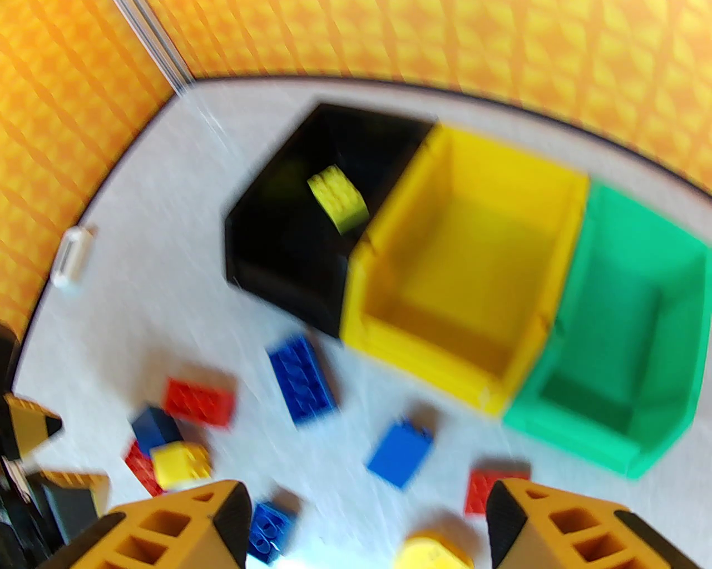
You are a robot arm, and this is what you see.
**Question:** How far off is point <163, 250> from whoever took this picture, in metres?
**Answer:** 0.38

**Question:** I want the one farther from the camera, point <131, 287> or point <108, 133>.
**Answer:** point <108, 133>

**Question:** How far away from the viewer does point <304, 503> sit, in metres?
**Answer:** 0.26

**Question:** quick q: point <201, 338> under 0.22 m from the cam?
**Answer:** No

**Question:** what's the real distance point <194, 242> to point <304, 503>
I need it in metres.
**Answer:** 0.29

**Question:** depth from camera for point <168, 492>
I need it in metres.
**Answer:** 0.26

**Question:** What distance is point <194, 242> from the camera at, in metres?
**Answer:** 0.37

